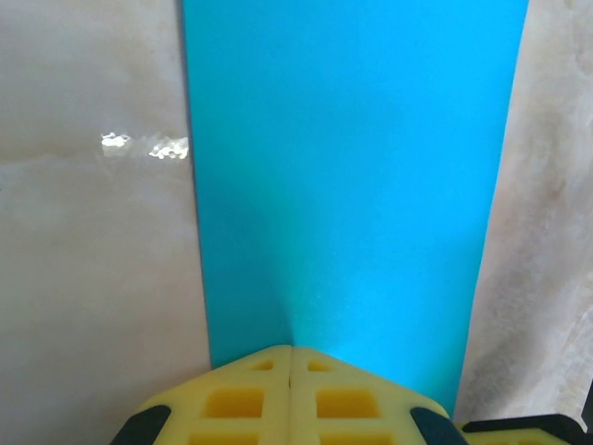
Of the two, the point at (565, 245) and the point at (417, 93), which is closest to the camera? the point at (417, 93)
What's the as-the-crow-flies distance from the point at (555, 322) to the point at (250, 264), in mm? 175 mm
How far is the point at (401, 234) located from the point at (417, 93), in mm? 34 mm
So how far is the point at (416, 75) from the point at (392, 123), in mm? 12 mm
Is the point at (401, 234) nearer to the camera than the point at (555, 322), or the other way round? the point at (401, 234)
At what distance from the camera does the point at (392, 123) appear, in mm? 86 mm
